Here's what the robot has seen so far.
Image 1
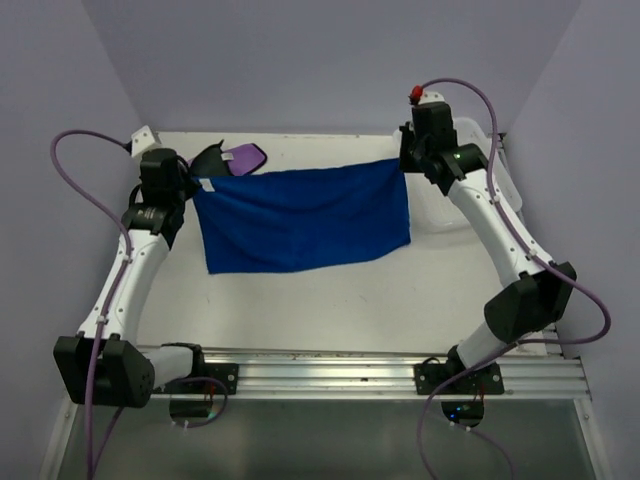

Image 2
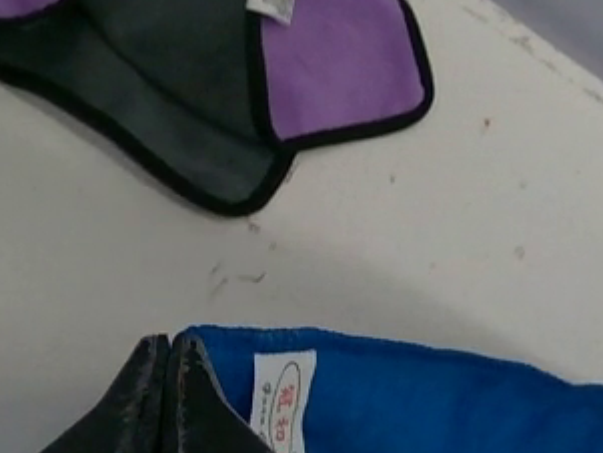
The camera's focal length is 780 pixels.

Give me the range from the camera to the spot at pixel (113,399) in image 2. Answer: 10.6 cm
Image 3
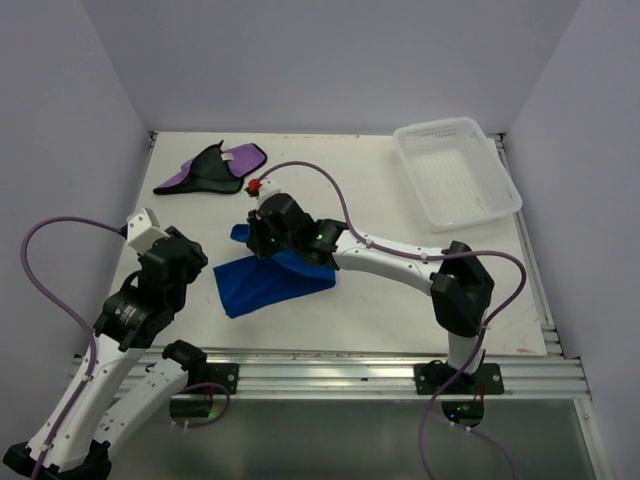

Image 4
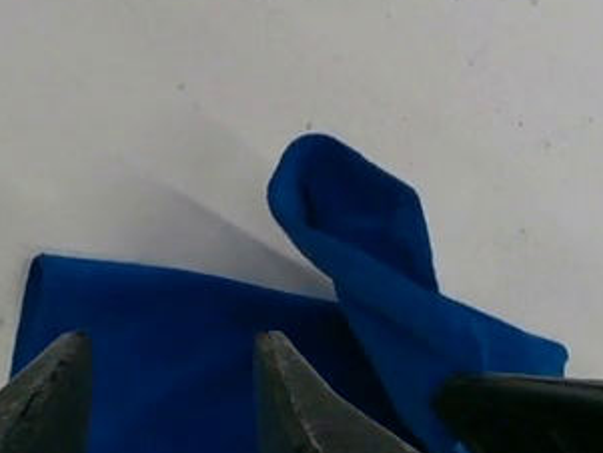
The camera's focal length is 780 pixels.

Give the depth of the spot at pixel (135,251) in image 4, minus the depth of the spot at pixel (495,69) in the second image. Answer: -16.4 cm
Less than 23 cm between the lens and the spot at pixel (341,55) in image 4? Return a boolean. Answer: False
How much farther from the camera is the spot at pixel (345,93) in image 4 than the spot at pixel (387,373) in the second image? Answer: 7.5 cm
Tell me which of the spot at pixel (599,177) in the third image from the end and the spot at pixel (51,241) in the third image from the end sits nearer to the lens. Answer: The spot at pixel (51,241) in the third image from the end
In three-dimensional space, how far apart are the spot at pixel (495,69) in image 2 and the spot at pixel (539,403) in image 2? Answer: 23.8 cm
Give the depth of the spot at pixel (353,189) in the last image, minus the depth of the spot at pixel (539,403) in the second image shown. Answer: -9.8 cm
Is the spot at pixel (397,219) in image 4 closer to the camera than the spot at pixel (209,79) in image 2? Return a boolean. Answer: True
